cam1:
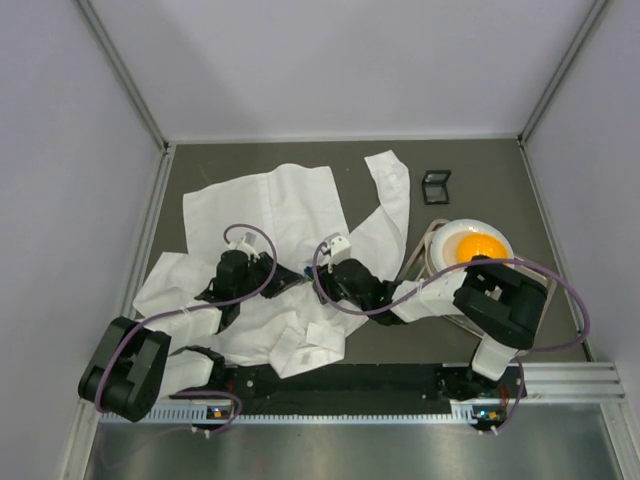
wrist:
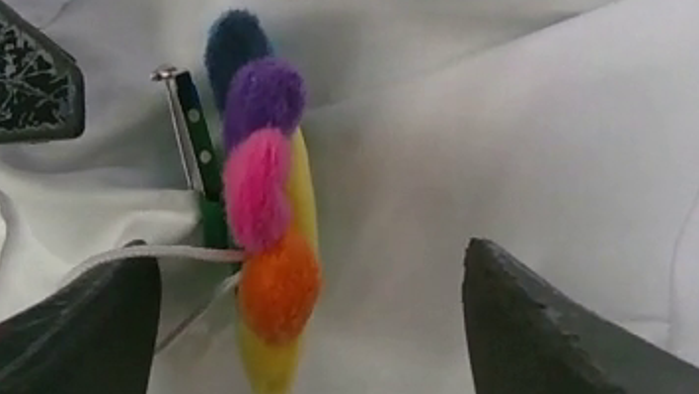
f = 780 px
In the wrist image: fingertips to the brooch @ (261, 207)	0.026 meters.
